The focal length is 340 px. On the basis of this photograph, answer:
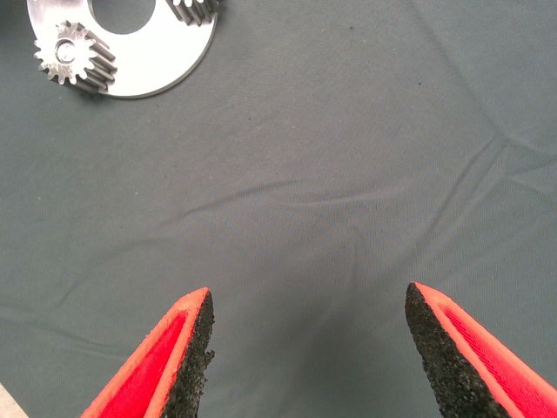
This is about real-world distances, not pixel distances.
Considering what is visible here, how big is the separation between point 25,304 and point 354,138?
0.291 m

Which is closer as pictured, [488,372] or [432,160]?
[488,372]

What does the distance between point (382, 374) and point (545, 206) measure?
0.598 ft

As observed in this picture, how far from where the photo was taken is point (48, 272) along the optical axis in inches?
10.38

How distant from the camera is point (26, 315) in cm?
26.8

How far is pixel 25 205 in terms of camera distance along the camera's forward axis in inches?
10.18

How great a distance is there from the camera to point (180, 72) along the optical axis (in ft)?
0.793

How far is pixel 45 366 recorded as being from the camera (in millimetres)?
272

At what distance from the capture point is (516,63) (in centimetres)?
24.5

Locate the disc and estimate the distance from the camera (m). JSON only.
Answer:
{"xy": [165, 62], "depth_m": 0.241}

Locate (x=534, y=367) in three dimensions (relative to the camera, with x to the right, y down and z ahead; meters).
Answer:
(0.203, 0.122, 0.265)

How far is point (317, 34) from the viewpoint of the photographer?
0.244 metres

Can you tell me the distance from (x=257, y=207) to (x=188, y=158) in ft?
0.210

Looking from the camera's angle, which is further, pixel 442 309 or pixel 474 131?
pixel 474 131

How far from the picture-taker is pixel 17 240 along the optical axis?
262mm

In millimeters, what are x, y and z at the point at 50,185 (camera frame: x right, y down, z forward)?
(-179, -23, 257)

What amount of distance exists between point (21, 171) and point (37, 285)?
90mm
